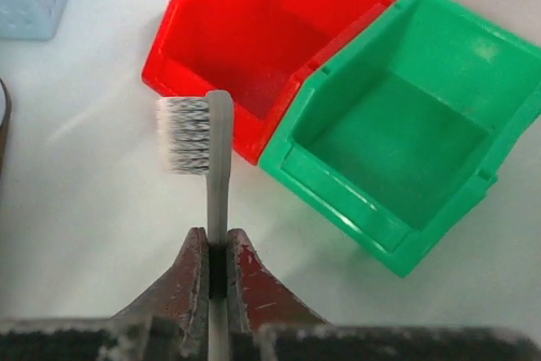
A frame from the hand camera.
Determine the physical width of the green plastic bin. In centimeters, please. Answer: 12.1
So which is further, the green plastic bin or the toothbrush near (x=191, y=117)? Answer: green plastic bin
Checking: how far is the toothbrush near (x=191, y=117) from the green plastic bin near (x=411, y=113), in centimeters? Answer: 31.9
